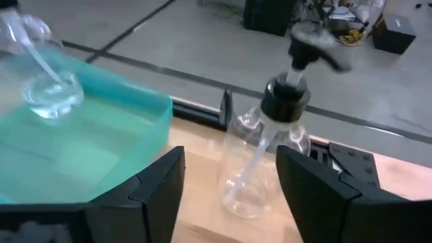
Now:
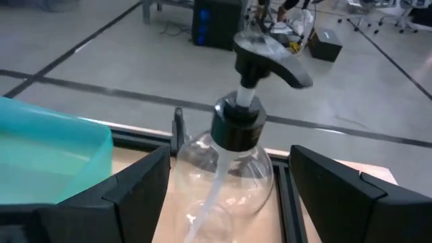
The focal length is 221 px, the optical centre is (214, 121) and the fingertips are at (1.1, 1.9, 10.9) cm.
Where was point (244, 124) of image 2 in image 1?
[289, 101]
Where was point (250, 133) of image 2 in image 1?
[293, 109]
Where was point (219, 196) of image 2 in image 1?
[258, 167]
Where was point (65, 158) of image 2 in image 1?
[133, 120]
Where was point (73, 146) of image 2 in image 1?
[140, 111]
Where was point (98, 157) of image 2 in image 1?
[159, 123]
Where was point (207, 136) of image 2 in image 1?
[256, 109]
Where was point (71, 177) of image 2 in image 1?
[137, 137]
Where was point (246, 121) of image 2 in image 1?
[292, 99]
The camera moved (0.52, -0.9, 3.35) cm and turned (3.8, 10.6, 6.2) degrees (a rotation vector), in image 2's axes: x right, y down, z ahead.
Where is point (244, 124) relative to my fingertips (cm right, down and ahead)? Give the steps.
In image 1: (289, 101)
Lens distortion: small
With the camera's turn undone = (289, 101) rotated by (-3.8, -10.6, -6.2) degrees = (244, 111)
Shift in y = 111 - 124 = -13 px
Pixels from centre = 111 - 121 = -10 px
Depth = (focal length * move down - pixels from centre * move ahead) / shift = (221 * (-0.9) - (-10) * 3.35) / (-13) = (-198.9 - (-33.5)) / (-13) = -165.4 / (-13) = 12.7 cm
Right of the camera = (x - centre x) * depth / focal length = (244 - 214) * 12.7 / 221 = 1.7 cm
Down from the camera = (y - centre y) * depth / focal length = (124 - 121) * 12.7 / 221 = 0.2 cm
From the fingertips = (right, down, depth) - fingertips = (1.7, 0.2, 12.7) - (1.1, 1.9, 10.9) = (0.6, -1.7, 1.8) cm
Between the fingers? no
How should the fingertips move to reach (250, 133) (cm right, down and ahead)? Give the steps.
In image 1: (293, 109)
Lens distortion: small
With the camera's turn undone = (293, 109) rotated by (-3.8, -10.6, -6.2) degrees = (248, 118)
Shift in y = 118 - 133 = -15 px
Pixels from centre = 118 - 121 = -3 px
Depth = (focal length * move down - pixels from centre * move ahead) / shift = (221 * (-0.9) - (-3) * 3.35) / (-15) = (-198.9 - (-10.05)) / (-15) = -188.85 / (-15) = 12.6 cm
Right of the camera = (x - centre x) * depth / focal length = (250 - 214) * 12.6 / 221 = 2.1 cm
Down from the camera = (y - centre y) * depth / focal length = (133 - 121) * 12.6 / 221 = 0.7 cm
From the fingertips = (right, down, depth) - fingertips = (2.1, 0.7, 12.6) - (1.1, 1.9, 10.9) = (1.0, -1.2, 1.7) cm
Between the fingers? no
